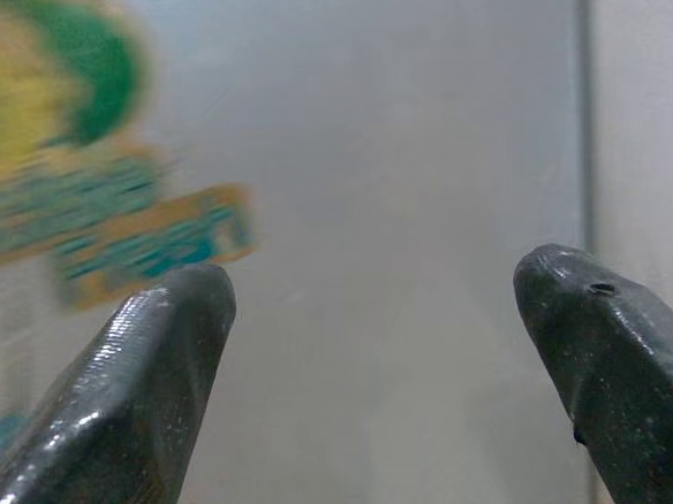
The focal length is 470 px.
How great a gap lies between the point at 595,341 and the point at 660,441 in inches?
0.64

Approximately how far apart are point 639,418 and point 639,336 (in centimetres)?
1.1

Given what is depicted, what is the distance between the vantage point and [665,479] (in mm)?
60

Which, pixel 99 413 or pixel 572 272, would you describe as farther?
pixel 572 272

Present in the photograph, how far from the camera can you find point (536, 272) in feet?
0.306

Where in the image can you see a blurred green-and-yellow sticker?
(85, 193)

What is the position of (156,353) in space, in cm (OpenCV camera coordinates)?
(-2.6, 1.5, 6.8)

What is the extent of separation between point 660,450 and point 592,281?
0.028 m

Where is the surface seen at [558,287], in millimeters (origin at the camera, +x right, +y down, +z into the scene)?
(40, 6, 84)

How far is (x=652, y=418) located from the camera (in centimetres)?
6.1

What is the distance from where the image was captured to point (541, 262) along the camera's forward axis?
0.093 meters

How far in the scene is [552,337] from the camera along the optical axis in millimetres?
86

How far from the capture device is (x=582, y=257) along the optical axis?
90 millimetres

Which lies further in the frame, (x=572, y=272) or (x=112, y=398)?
(x=572, y=272)

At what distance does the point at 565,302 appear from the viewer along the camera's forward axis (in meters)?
0.081

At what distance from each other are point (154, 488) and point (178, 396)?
1.3 centimetres

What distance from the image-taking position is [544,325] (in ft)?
0.294
